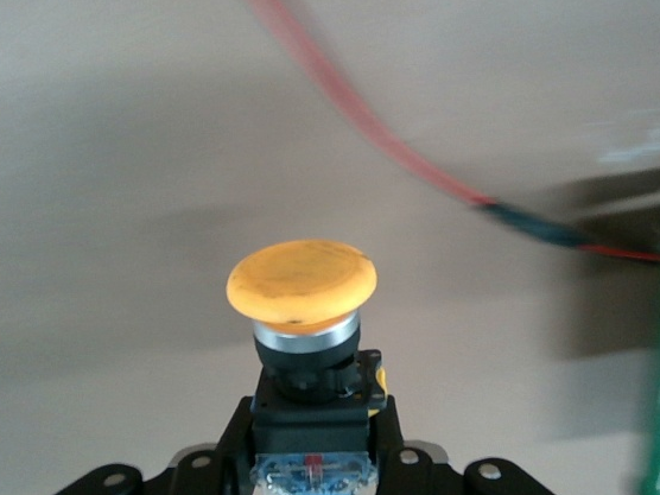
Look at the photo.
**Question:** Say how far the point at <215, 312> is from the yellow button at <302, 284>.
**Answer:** About 15.1 cm.

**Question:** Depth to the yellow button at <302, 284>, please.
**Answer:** Close to 11.6 cm.

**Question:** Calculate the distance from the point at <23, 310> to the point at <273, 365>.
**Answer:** 19.7 cm

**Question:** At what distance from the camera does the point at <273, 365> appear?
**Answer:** Approximately 12.4 cm.

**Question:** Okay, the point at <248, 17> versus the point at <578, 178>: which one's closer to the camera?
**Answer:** Going with the point at <248, 17>.

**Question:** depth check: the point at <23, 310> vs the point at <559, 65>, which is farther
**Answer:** The point at <23, 310>, by depth.

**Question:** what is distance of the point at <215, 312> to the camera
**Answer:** Close to 25.4 cm.

